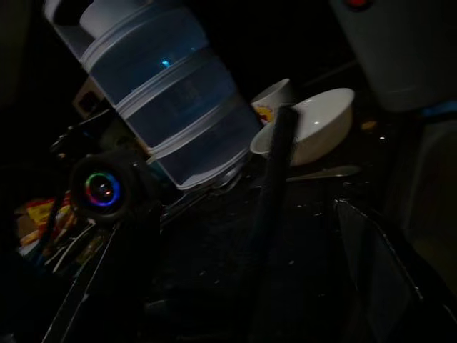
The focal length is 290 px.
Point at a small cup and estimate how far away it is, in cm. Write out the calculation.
Pixel: (278, 96)
Opposite edges: (257, 112), (292, 89)
Apparent span = √((292 - 257)² + (112 - 89)²) = 42 px
Actual span ≈ 7.9 cm
Depth = focal length × actual span / apparent span = 290 × 7.9 / 42 = 54.5 cm
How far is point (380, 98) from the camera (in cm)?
38.7
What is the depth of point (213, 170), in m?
0.586
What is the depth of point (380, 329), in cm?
7.2
